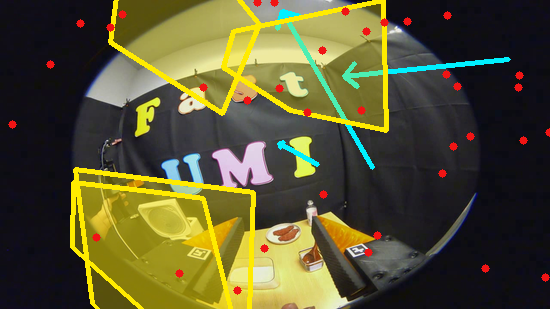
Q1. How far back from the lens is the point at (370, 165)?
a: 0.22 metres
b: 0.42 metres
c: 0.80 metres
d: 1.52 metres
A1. c

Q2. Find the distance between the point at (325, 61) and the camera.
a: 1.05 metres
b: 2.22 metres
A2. a

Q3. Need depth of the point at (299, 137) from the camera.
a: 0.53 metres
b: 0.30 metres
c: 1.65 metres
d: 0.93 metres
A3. d

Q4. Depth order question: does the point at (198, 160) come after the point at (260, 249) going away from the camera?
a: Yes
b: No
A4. a

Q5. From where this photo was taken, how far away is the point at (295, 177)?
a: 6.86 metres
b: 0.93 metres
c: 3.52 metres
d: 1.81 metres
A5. b

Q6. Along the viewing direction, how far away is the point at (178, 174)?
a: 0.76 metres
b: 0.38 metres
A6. a

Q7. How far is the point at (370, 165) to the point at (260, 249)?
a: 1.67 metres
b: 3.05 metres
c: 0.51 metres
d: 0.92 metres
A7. d

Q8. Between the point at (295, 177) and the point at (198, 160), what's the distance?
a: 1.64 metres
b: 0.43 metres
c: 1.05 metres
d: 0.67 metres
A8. d

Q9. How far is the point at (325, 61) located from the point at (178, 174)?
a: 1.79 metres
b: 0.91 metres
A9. a

